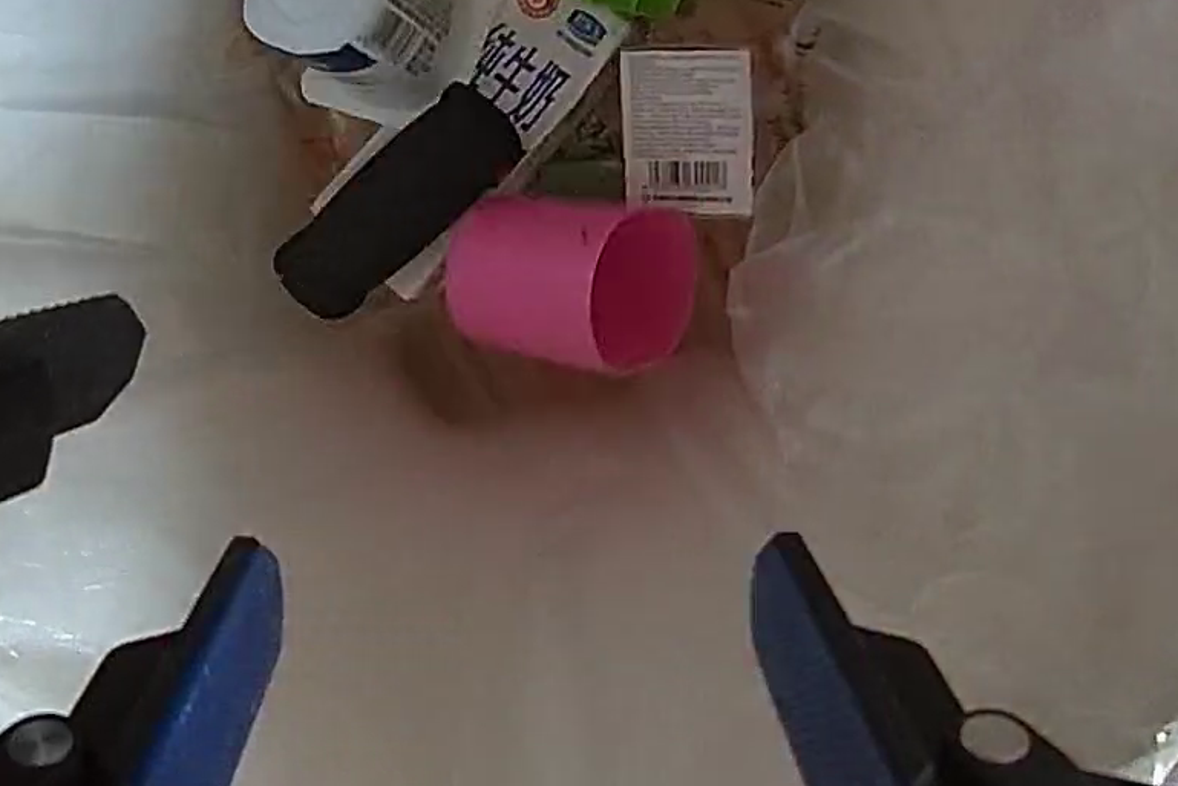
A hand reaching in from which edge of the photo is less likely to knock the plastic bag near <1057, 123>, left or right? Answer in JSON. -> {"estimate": "left"}
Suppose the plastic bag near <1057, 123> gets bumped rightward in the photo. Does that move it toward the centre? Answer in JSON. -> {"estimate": "no"}
